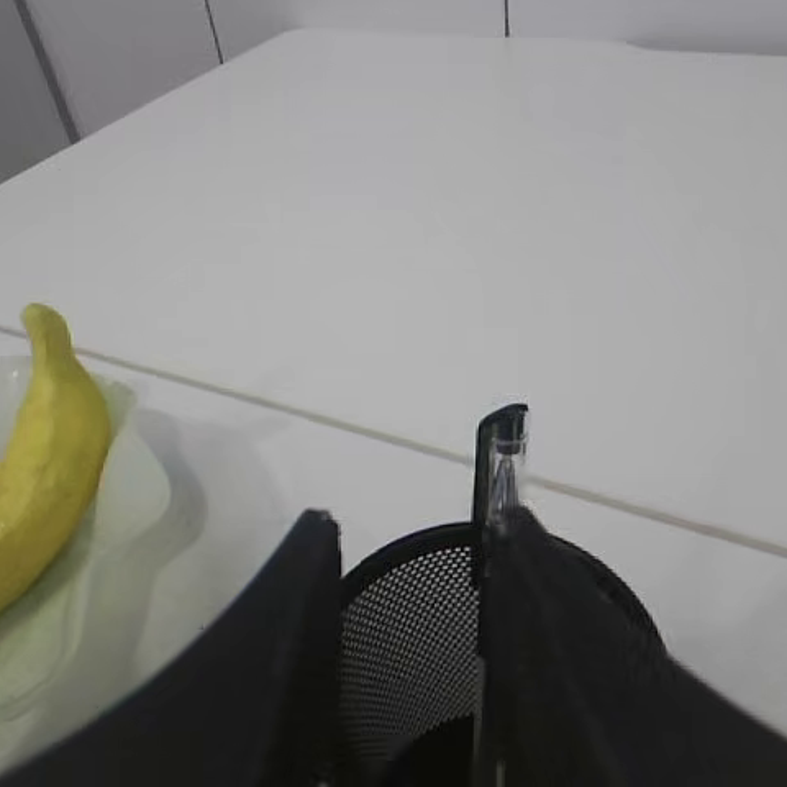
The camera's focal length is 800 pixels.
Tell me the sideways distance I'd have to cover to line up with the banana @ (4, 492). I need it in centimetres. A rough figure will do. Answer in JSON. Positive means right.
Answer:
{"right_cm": -16}
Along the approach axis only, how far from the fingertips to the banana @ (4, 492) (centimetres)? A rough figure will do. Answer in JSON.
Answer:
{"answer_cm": 18}
